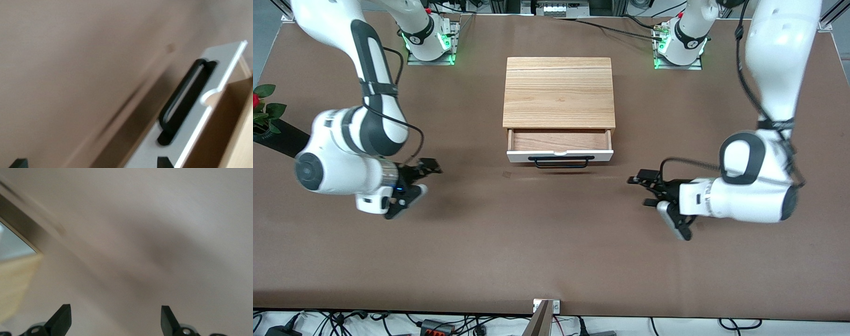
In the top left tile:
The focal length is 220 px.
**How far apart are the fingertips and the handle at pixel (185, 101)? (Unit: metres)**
I estimate 0.242 m.

